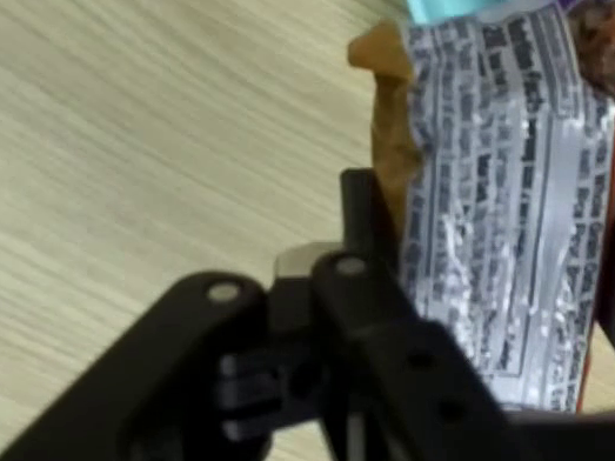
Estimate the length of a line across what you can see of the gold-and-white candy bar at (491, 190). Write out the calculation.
Real size ≈ 3.8 cm
Edge pixels: (378, 177), (608, 205)
Size in the image = √((608 − 378)² + (205 − 177)²) = 232 px
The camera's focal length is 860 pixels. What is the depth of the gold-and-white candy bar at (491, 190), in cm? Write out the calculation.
Depth = focal length × real size / size in the image = 860 × 3.8 / 232 = 14.1 cm
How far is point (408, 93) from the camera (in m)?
0.142
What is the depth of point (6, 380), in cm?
28.9
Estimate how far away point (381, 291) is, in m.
0.120
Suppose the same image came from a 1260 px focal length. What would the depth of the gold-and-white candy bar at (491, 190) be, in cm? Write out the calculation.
Depth = focal length × real size / size in the image = 1260 × 3.8 / 232 = 20.6 cm
